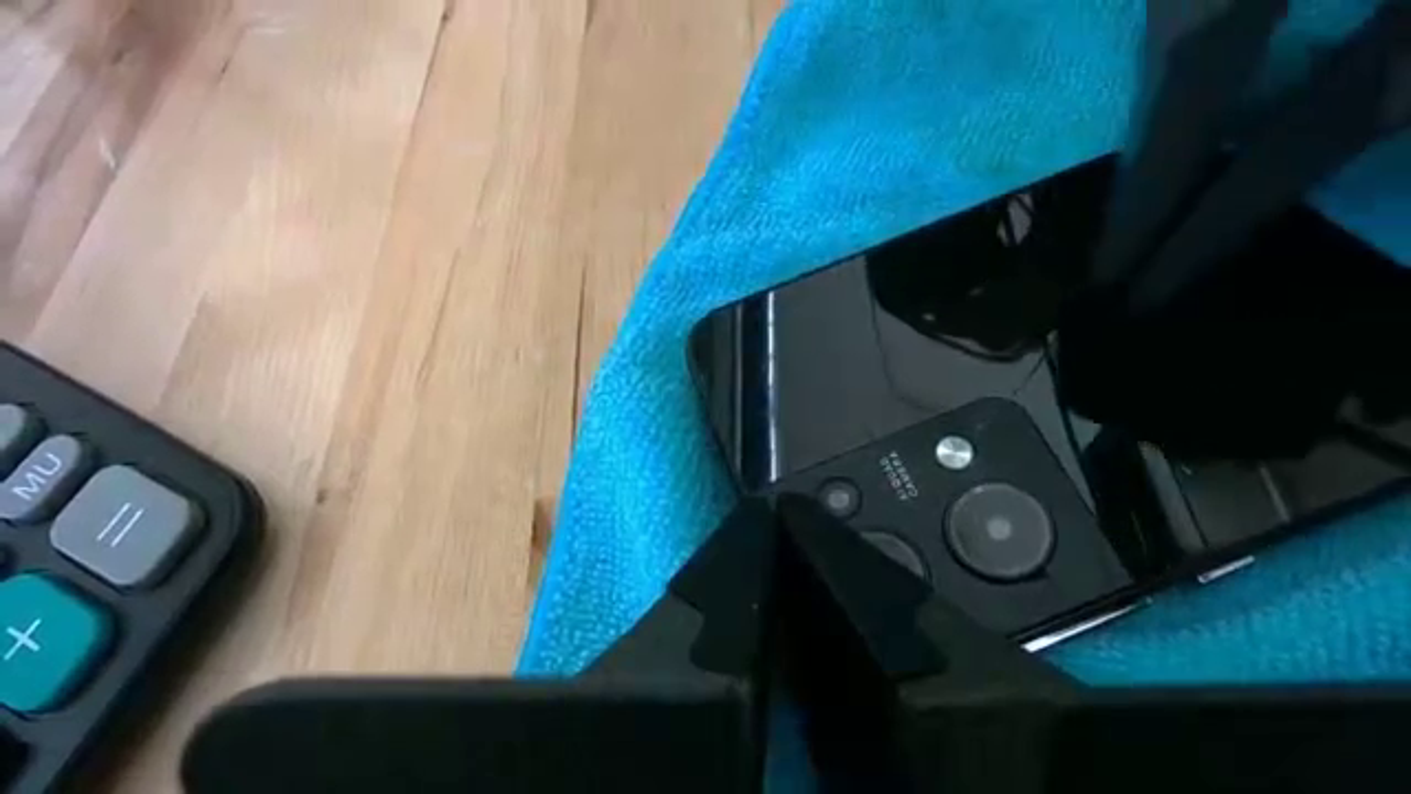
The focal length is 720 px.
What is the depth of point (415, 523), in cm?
12.7
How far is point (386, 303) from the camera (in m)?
0.150
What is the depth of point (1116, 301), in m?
0.108
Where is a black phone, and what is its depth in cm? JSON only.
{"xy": [874, 373], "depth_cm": 10.9}
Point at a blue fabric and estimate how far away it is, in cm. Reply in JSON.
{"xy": [929, 100], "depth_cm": 13.7}
